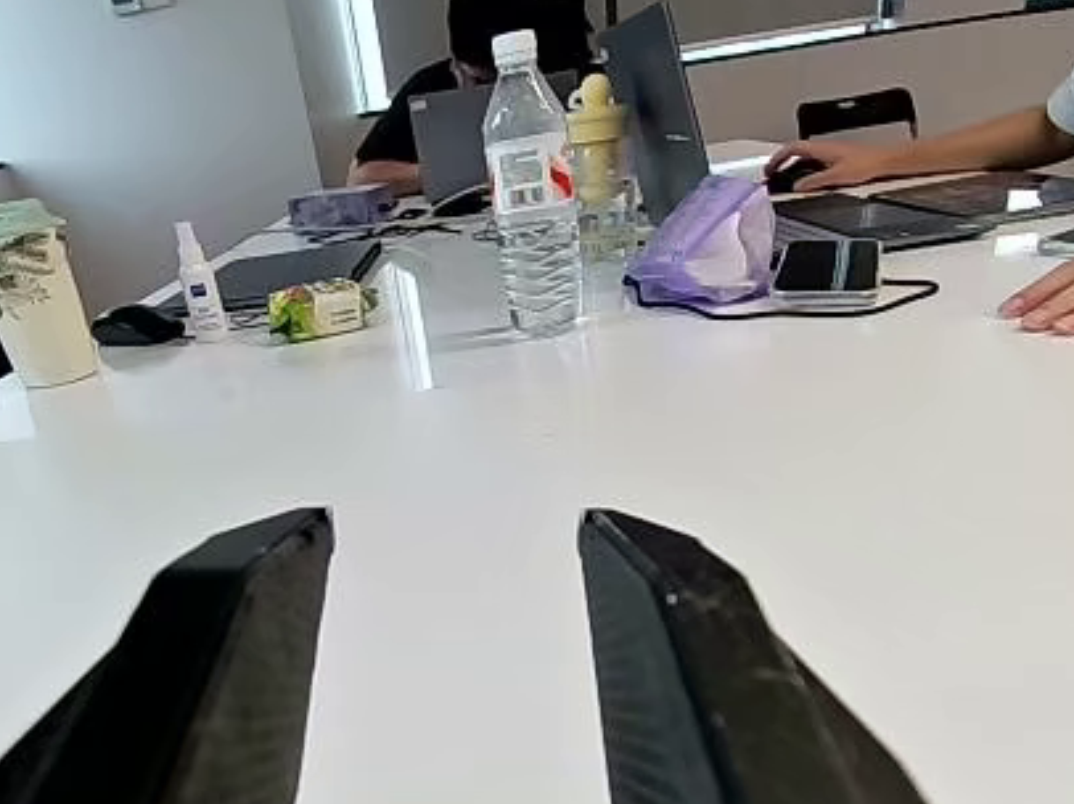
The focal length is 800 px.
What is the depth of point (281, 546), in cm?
8.3
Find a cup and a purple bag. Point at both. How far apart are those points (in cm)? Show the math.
Cup: pixel (11, 247), depth ≈ 65.2 cm
Purple bag: pixel (704, 255), depth ≈ 63.5 cm
Difference across the image ≈ 55.9 cm
Depth difference = 65.2 - 63.5 = 1.7 cm
Straight-line distance = sqrt(difference across the image^2 + depth difference^2) = sqrt(55.9^2 + 1.7^2) = 55.9 cm
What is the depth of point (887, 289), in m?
0.608
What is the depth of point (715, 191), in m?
0.678
